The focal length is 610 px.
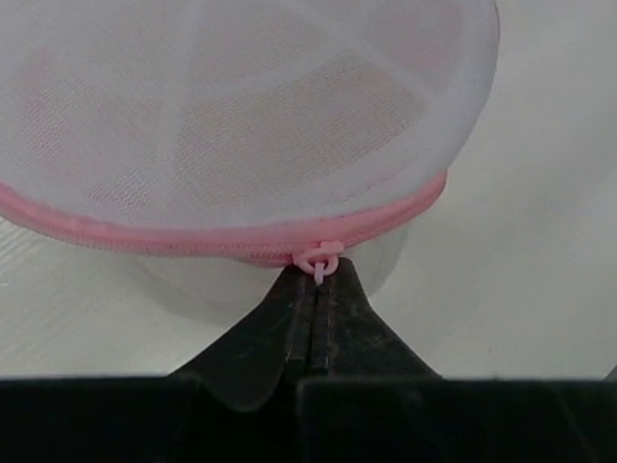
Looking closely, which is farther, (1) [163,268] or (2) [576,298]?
(2) [576,298]

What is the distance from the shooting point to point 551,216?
37.4cm

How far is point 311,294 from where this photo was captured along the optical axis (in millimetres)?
114

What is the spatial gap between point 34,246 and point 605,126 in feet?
1.125

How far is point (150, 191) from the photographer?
0.129 meters

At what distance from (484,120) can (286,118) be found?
24.1cm

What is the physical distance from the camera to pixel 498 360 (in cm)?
36.9

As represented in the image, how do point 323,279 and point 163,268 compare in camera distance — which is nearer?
point 323,279

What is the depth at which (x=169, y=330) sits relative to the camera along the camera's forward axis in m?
0.307

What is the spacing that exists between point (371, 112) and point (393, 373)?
0.273ft

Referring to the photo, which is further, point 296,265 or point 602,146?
point 602,146

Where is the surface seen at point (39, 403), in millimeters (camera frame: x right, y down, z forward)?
(-15, 9, 34)

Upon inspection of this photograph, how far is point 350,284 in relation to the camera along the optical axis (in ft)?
0.397

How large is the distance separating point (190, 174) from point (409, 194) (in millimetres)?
48

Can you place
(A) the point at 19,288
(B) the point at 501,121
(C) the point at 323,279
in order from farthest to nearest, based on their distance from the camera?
(B) the point at 501,121
(A) the point at 19,288
(C) the point at 323,279

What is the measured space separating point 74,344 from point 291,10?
200 millimetres

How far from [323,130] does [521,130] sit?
0.844 ft

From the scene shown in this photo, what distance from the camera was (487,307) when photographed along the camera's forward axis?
364mm

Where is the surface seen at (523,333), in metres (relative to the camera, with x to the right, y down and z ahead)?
(0.134, 0.064, 0.373)

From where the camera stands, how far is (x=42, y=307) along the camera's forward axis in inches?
11.36

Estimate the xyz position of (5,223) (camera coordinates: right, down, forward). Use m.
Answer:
(-0.137, -0.004, 0.282)

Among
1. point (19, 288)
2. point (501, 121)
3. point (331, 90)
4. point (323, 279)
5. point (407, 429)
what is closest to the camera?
point (407, 429)

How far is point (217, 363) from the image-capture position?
0.084 m
